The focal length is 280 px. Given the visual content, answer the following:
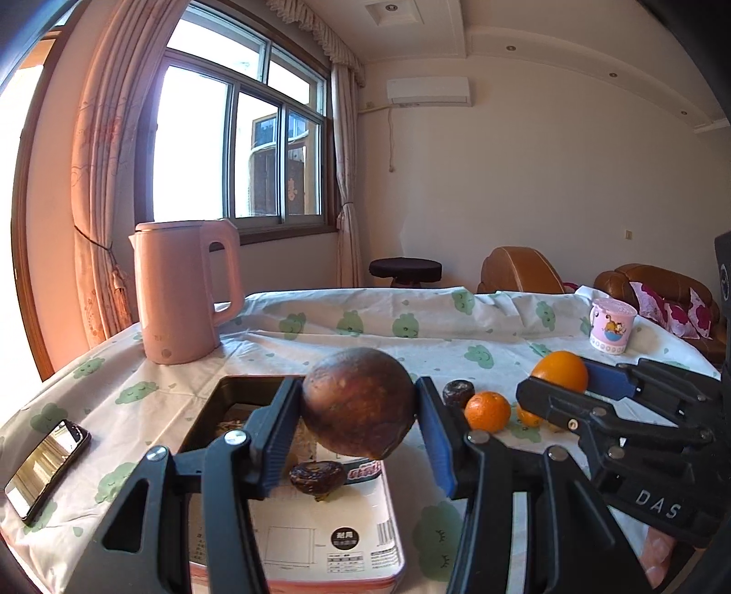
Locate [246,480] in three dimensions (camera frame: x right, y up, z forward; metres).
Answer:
(-0.031, -0.047, 0.063)

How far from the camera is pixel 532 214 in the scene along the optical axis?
2069mm

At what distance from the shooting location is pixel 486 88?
1.802 m

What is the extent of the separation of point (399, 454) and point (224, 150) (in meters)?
1.642

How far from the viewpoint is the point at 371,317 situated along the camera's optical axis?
1.545ft

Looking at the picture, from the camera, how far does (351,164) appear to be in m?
2.218

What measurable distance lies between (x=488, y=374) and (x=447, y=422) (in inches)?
11.84

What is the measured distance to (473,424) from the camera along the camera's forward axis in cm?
23.8

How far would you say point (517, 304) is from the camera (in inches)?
18.72

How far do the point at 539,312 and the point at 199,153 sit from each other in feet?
5.166

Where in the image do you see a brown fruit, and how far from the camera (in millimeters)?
[358,402], 97 millimeters

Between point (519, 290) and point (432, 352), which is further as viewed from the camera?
point (519, 290)

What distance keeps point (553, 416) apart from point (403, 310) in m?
0.382

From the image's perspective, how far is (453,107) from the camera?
1993 millimetres

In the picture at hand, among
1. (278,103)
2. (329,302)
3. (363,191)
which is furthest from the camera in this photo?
(363,191)

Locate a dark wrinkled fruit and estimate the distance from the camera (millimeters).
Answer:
(318,476), 171 millimeters

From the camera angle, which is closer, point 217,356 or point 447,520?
point 447,520

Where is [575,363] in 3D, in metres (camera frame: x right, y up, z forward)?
(0.119, -0.028, 0.116)

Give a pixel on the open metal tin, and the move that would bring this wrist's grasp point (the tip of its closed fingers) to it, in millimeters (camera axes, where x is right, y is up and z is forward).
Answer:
[205, 420], offset (-133, -60, 76)

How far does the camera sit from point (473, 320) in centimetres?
46.1
